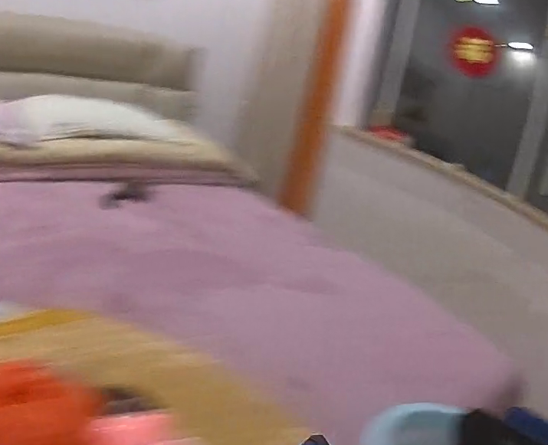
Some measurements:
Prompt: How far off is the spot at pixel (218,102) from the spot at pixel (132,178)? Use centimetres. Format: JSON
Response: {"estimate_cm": 127.9}

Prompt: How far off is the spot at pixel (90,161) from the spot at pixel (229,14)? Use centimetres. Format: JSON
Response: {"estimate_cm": 158.1}

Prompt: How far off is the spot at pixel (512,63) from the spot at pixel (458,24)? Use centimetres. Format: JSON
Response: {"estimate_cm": 35.2}

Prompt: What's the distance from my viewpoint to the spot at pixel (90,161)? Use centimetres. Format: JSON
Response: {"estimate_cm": 160.4}

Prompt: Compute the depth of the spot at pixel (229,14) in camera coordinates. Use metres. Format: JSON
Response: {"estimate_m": 2.704}

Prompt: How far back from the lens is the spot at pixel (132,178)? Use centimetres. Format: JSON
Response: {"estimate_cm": 172.9}

